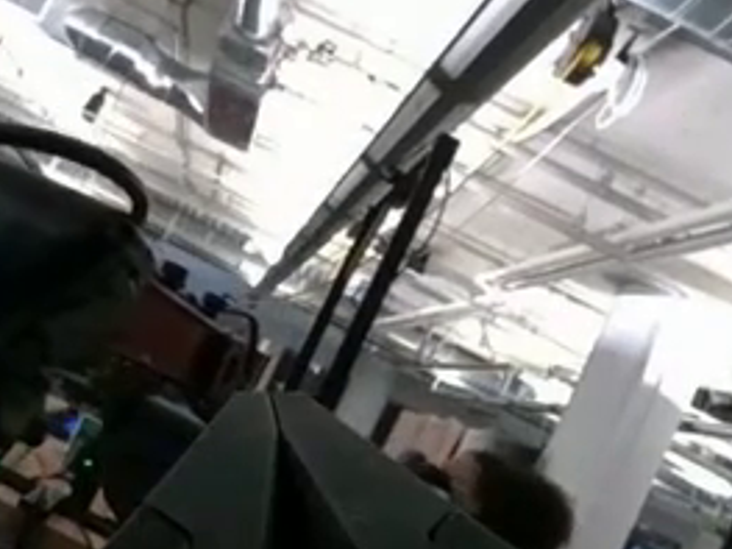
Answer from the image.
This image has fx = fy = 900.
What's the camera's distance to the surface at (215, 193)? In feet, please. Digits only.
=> 17.7
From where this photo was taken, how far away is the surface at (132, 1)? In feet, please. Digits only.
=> 15.9
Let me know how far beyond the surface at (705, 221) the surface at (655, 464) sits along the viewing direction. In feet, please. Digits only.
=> 3.0
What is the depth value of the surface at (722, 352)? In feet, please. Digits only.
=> 17.5
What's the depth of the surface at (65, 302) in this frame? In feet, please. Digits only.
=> 0.9
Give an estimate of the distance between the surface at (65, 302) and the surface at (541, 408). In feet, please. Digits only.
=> 18.5
